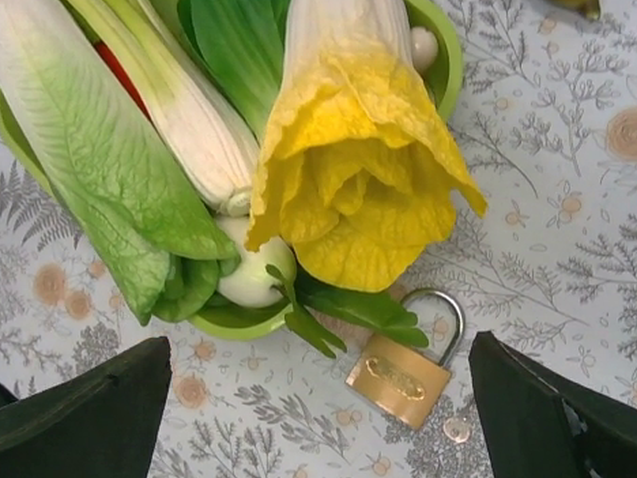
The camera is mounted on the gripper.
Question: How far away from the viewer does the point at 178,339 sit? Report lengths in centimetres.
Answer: About 47.2 centimetres.

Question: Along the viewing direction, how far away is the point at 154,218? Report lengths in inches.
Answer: About 13.0 inches.

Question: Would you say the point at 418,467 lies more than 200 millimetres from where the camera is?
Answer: Yes.

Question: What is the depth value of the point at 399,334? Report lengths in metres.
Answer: About 0.337 metres.

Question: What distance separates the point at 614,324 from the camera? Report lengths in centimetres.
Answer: About 36.9 centimetres.

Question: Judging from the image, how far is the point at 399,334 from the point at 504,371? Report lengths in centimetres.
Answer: About 21.9 centimetres.

